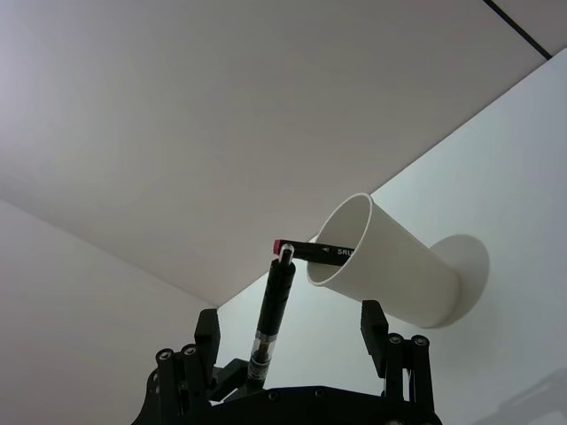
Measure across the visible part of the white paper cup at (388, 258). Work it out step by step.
True size: about 12.9 cm
Edge pixels: (320, 231), (459, 286)
Size in the image = sqrt((459 - 320)^2 + (286 - 231)^2) = 149 px
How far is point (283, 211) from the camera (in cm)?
65.5
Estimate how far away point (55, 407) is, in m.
0.730
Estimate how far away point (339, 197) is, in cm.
59.0
